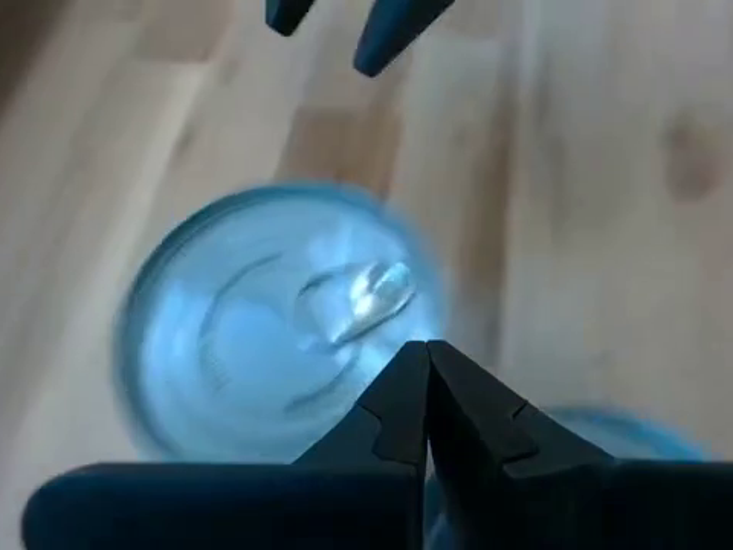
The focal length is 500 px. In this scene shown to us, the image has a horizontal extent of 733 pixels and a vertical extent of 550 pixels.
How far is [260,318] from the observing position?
0.153 meters

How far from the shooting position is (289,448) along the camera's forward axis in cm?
14.1

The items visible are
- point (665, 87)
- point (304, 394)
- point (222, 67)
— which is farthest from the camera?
point (222, 67)

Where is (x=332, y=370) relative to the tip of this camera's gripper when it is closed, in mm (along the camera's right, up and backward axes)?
(-24, -8, -39)

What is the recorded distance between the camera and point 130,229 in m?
0.184

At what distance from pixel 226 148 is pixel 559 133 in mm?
130

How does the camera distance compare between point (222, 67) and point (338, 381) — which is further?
point (222, 67)

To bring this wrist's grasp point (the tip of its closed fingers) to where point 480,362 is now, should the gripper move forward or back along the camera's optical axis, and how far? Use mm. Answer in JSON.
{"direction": "forward", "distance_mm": 45}

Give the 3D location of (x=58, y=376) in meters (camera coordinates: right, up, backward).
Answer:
(-0.099, -0.033, -0.162)

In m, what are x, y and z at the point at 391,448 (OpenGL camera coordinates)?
(0.003, -0.021, -0.061)

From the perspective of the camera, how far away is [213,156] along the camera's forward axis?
0.642 feet

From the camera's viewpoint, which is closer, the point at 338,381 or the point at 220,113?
the point at 338,381

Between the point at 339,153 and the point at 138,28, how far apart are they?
12.1cm

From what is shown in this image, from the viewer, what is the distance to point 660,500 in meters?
0.035

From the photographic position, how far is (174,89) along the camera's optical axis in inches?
8.35

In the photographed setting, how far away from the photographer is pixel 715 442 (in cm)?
13.9

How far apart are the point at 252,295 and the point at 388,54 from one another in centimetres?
8.3

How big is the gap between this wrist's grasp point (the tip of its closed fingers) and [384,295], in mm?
44

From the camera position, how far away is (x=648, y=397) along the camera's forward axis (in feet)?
0.478

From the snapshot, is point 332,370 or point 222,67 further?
point 222,67

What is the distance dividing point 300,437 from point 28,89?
0.195 meters

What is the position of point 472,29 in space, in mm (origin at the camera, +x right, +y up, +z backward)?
(47, 108, -216)

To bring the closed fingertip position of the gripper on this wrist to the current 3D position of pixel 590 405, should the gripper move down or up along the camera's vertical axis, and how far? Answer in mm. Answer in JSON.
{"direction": "down", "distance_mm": 19}

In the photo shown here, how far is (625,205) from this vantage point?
0.570 feet

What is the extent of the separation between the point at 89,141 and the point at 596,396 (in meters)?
0.211

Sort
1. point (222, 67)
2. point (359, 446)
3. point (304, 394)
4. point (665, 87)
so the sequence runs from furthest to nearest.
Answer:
point (222, 67), point (665, 87), point (304, 394), point (359, 446)

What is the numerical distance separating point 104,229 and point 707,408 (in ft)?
0.690
